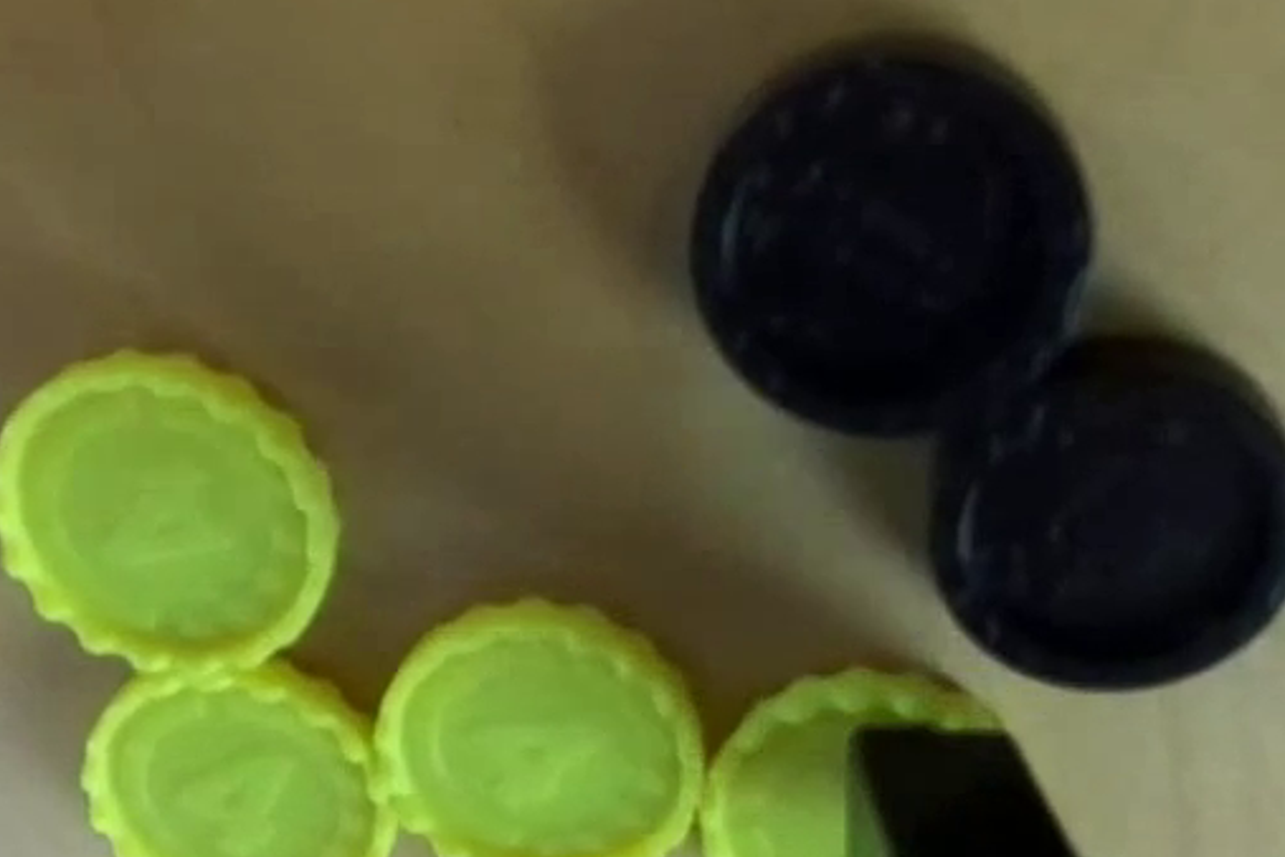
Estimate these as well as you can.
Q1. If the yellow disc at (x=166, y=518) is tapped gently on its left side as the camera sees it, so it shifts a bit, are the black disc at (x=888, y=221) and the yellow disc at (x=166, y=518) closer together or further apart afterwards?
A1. closer together

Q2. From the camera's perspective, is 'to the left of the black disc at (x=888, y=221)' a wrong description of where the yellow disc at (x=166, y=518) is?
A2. no

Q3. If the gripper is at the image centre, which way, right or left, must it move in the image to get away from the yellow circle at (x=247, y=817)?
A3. right

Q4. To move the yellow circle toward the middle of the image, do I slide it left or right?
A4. right

